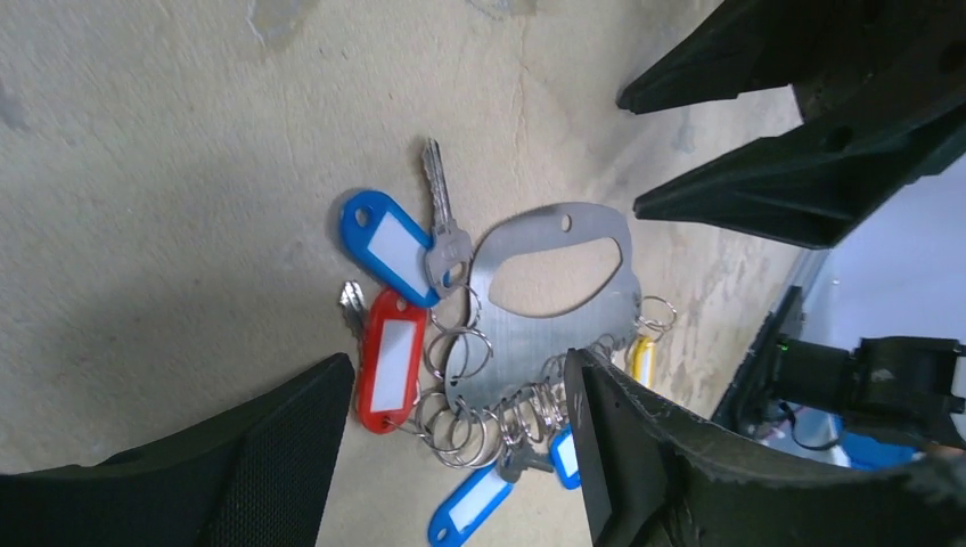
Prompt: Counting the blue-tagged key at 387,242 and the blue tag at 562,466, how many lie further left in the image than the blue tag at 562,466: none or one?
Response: one

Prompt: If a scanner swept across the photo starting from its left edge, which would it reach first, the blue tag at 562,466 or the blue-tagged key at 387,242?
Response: the blue-tagged key

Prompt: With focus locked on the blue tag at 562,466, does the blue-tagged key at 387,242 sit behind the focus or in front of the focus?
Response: in front of the focus

